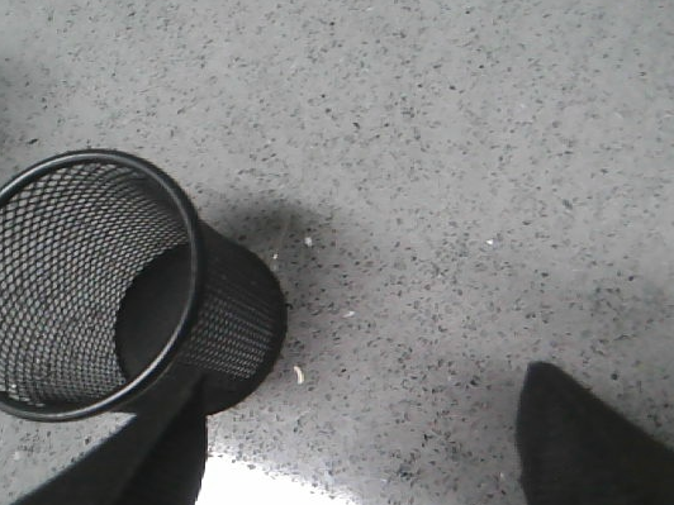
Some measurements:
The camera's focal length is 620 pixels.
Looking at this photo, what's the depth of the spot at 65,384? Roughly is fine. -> approx. 233 mm
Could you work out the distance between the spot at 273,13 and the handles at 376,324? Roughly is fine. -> no handles in view
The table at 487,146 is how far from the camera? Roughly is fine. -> approx. 286 mm
